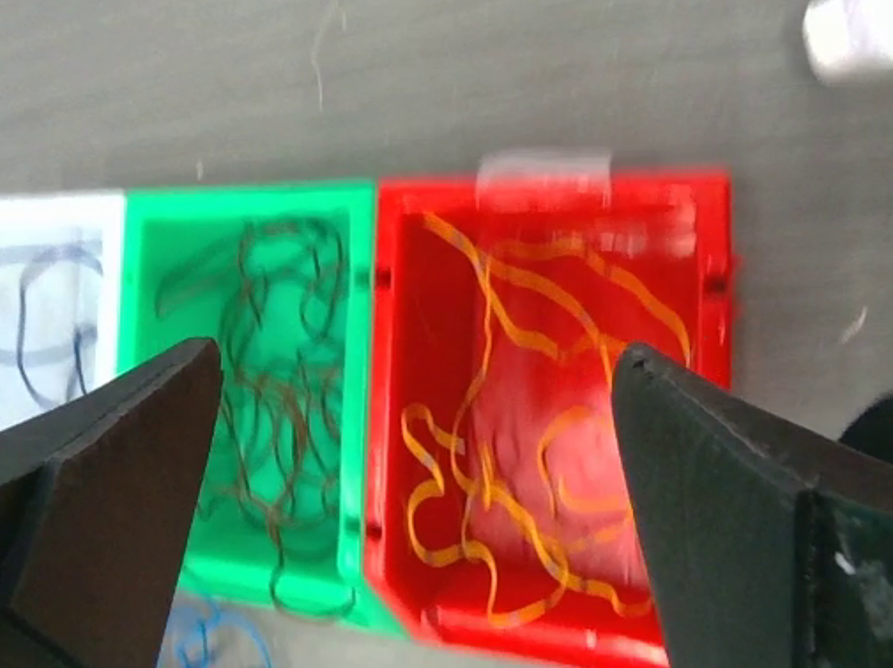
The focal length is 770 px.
What lateral correction lines the TCP up with the red plastic bin at (635, 211)? [inches] Leave out the unit. Use signs: + is right.
+3
Distance from the jaw tips to the red plastic bin at (635, 211) along the approach axis? [inches] Leave out the unit.
4
